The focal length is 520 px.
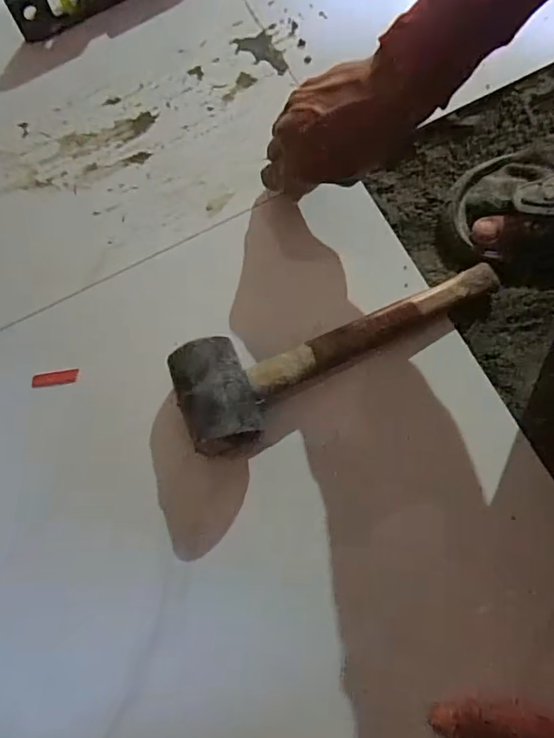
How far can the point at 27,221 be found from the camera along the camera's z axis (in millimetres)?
456

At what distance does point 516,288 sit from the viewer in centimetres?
44.6

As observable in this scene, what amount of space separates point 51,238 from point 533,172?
0.42 metres

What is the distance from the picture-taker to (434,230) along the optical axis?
1.533 ft

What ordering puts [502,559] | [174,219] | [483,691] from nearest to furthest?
[483,691] < [502,559] < [174,219]

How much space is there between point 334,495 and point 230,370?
130 mm

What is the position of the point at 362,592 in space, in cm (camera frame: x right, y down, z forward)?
(6.4, 16.8, 39.2)

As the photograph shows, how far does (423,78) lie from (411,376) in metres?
0.22

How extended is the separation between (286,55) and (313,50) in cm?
2.6

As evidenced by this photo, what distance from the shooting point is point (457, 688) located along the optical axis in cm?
37.4

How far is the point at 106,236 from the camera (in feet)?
1.49

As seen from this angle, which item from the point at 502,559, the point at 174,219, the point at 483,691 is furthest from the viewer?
the point at 174,219

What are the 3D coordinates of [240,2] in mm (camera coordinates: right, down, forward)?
(-36, -357, 509)

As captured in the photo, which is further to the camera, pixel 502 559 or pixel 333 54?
pixel 333 54

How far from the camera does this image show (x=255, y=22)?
506mm

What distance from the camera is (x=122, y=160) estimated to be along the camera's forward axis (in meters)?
0.47

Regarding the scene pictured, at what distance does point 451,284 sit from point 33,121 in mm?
401

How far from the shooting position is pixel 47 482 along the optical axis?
21.59 inches

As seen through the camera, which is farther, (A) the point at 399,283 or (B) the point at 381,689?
(A) the point at 399,283

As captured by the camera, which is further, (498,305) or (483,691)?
(498,305)

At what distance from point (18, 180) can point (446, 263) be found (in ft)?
1.26

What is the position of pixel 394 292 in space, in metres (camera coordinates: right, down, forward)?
(0.099, -0.064, 0.443)

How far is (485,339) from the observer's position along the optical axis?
1.453ft
